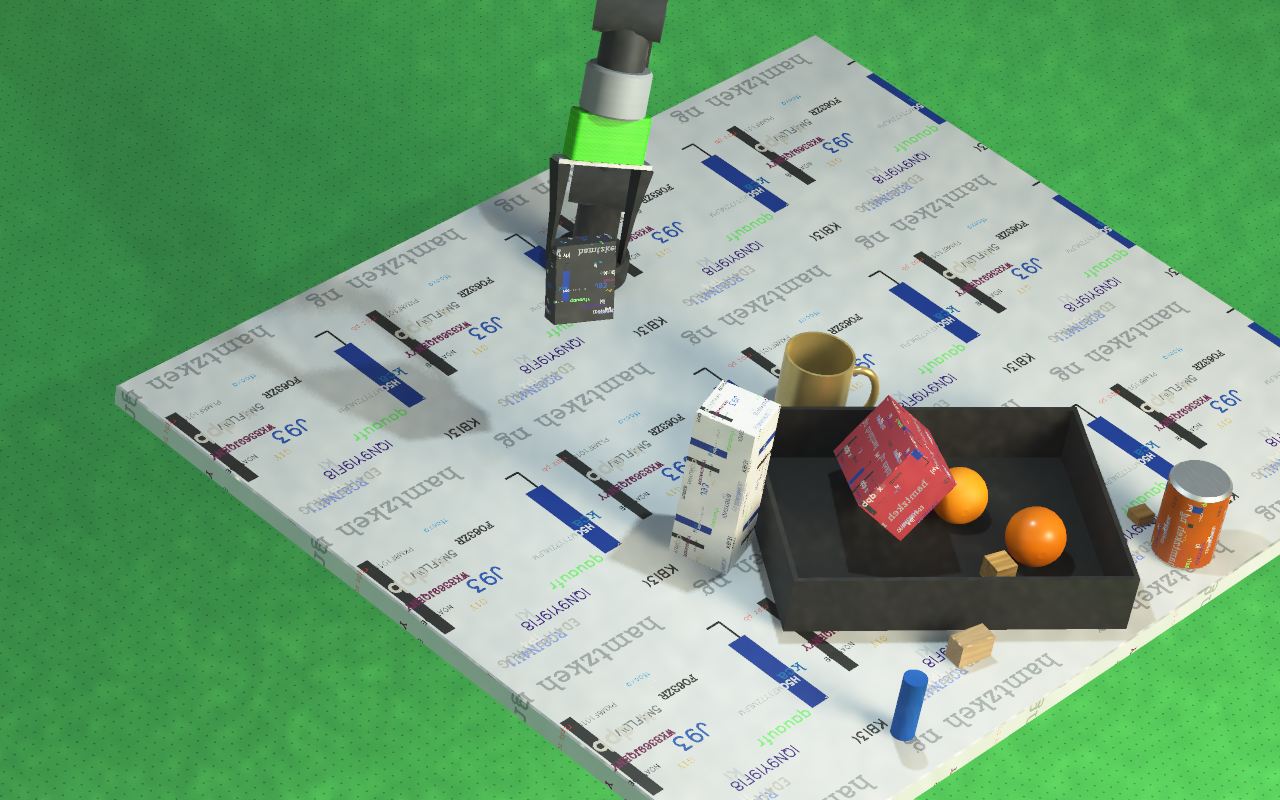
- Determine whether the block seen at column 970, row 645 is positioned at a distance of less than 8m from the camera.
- yep
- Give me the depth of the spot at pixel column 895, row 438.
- 5.31m
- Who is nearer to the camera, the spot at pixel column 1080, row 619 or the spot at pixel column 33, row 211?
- the spot at pixel column 1080, row 619
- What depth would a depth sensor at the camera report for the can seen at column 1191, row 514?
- 5.35m
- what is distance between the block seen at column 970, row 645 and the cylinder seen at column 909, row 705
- 0.16m
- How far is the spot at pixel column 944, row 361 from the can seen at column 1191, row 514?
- 0.43m
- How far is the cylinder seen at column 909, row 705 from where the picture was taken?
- 5.08m
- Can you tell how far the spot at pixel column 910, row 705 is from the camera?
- 5.08m
